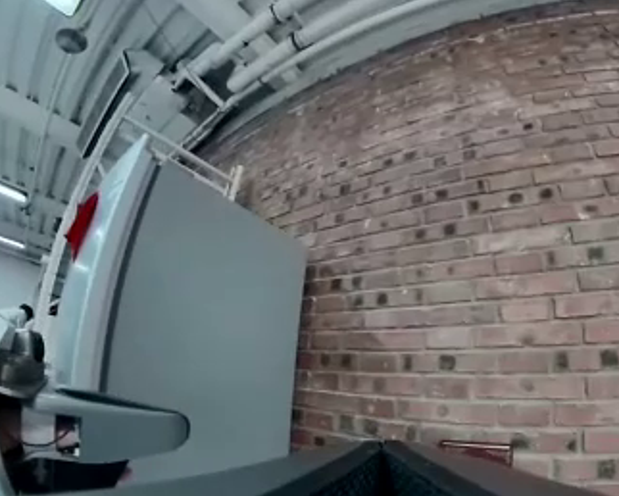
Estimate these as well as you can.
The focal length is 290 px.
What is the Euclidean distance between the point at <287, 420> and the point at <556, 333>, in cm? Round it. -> Around 71 cm.
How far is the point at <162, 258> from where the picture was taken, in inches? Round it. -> Around 22 in.
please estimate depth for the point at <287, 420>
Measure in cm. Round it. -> Around 71 cm.
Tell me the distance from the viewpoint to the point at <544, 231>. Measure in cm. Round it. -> Around 53 cm.
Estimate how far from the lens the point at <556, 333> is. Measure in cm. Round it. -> Around 44 cm.
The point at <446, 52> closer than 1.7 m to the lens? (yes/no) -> Yes.
